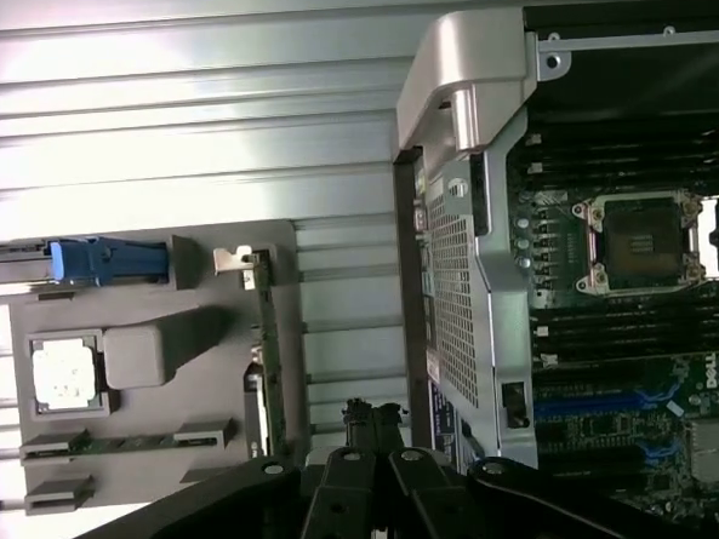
<question>Pixel (x=121, y=118) — depth? No need to be exact.</question>
<answer>It's about 36 centimetres away.</answer>
<question>How far from the camera would you say pixel (x=412, y=222) is? No need to be exact.</question>
<answer>The depth is 35 centimetres.</answer>
<question>Distance, pixel (x=194, y=149) to pixel (x=412, y=222)? No need to be exact.</question>
<answer>17 centimetres</answer>
<question>What is the true 3D distance from pixel (x=650, y=420) to pixel (x=698, y=527)? No need to be exact.</question>
<answer>About 9 centimetres apart.</answer>
<question>Looking at this photo, what's the depth of pixel (x=650, y=420)? No need to be exact.</question>
<answer>Estimated at 36 centimetres.</answer>
<question>Checking: how far is pixel (x=35, y=271) from my camera right now? No need to be exact.</question>
<answer>The depth is 21 centimetres.</answer>
<question>Quick one: depth of pixel (x=194, y=149)? No need to be exact.</question>
<answer>Approximately 36 centimetres.</answer>
<question>Range to pixel (x=698, y=527)? No need to be exact.</question>
<answer>Its depth is about 36 centimetres.</answer>
